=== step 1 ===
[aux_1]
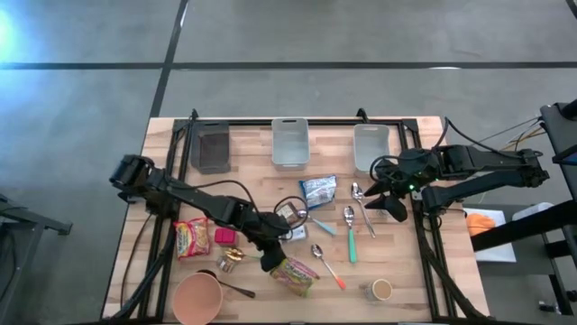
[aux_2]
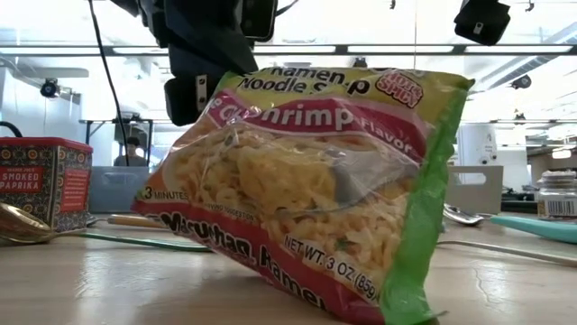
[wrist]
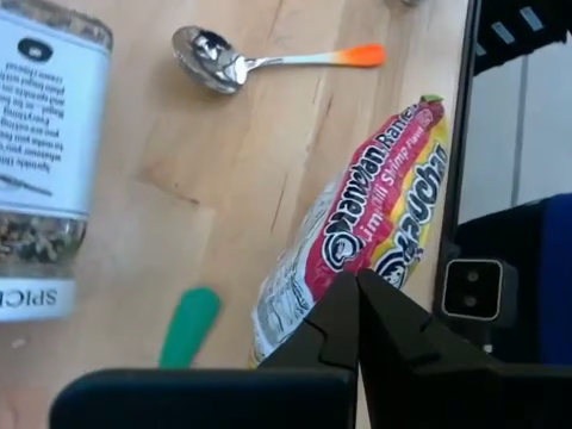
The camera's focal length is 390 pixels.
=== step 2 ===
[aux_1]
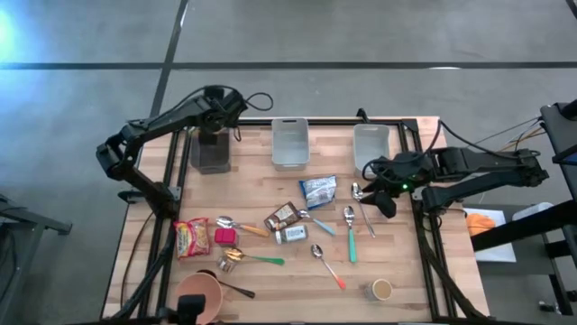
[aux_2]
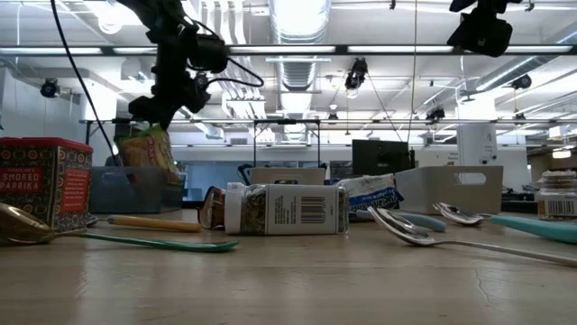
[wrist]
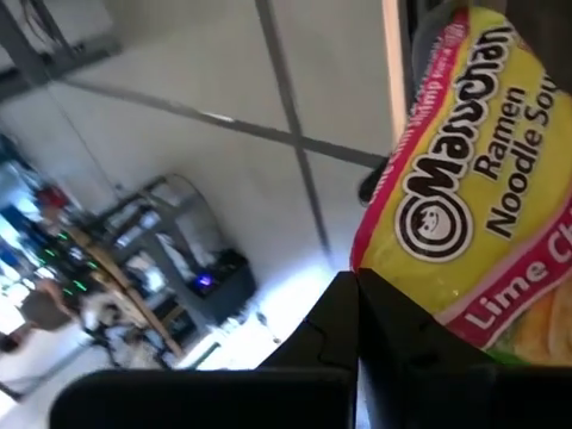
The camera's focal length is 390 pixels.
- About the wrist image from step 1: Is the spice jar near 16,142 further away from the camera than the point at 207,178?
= No
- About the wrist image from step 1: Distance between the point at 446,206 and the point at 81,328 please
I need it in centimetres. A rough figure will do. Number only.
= 27
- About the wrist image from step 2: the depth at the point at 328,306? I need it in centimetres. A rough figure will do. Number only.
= 8
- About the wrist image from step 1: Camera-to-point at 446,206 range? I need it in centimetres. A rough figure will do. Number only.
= 31
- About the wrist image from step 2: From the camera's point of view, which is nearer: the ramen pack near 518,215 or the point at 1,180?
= ramen pack near 518,215
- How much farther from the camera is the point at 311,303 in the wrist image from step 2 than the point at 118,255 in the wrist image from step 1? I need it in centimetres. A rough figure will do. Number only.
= 271
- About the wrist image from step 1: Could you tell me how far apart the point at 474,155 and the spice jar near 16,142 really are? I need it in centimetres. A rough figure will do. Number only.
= 200
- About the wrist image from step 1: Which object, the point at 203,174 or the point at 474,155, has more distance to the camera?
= point at 474,155
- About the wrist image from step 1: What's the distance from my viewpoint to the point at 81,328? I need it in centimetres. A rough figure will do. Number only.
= 17
